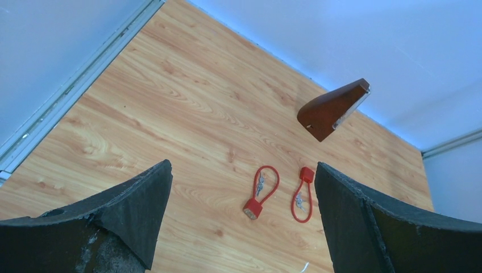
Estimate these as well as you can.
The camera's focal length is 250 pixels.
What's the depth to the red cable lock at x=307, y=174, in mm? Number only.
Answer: 633
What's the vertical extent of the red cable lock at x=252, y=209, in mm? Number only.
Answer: 21
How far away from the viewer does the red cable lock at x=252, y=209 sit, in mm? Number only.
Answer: 511
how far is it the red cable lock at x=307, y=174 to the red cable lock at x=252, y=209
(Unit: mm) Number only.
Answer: 196
